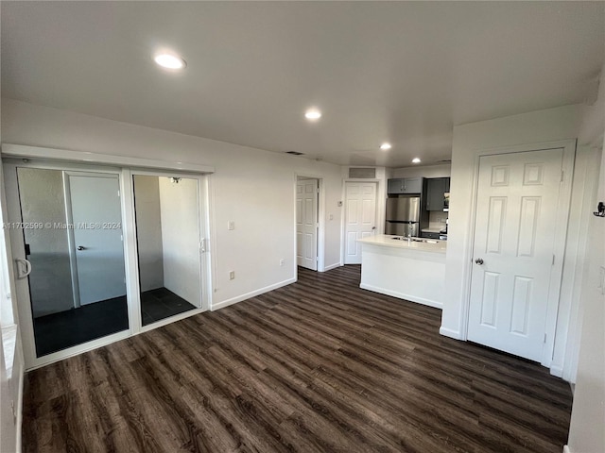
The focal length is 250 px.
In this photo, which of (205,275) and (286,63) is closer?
(286,63)

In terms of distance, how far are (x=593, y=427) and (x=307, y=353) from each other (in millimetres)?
1982

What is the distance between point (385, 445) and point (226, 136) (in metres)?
3.42

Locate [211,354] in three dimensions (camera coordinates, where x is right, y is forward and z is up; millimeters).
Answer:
(-947, 2609, -1330)

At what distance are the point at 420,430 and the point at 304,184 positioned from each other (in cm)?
468

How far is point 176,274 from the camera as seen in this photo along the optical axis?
378cm

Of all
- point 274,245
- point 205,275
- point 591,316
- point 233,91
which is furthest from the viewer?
point 274,245

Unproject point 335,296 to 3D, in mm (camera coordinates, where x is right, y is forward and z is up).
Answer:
(541, 4168, -1168)

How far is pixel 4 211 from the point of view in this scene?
2.05 metres

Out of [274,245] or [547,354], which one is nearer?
[547,354]

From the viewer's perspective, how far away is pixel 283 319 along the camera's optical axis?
3363 millimetres

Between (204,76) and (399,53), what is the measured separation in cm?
126

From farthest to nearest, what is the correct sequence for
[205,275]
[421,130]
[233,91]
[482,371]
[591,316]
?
[205,275] → [421,130] → [482,371] → [233,91] → [591,316]

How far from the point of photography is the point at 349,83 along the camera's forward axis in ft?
5.97

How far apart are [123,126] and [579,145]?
14.3ft

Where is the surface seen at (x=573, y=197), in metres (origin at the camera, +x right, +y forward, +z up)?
(2.37, 2.20, 0.25)

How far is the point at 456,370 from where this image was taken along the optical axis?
7.75 ft

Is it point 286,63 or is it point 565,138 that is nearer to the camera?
point 286,63

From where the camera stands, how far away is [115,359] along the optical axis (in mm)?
2518

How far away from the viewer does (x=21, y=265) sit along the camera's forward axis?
7.30ft

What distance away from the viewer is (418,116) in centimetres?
251

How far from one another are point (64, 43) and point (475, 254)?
12.1ft

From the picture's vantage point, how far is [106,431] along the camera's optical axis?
68.2 inches
